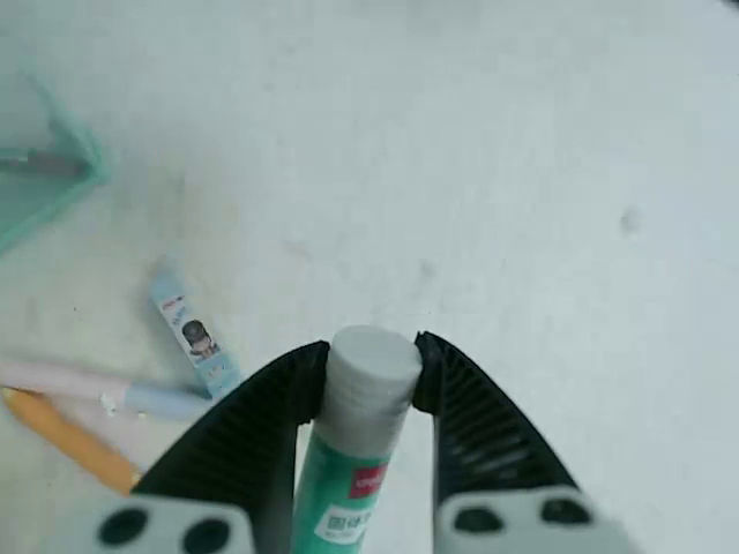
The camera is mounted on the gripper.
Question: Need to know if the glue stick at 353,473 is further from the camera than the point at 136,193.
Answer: No.

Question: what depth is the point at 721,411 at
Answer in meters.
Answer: 0.300

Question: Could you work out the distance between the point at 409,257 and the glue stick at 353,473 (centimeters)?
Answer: 15.3

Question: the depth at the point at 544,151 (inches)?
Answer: 11.4

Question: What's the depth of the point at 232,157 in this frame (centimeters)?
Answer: 25.2

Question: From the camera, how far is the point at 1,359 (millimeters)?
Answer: 222

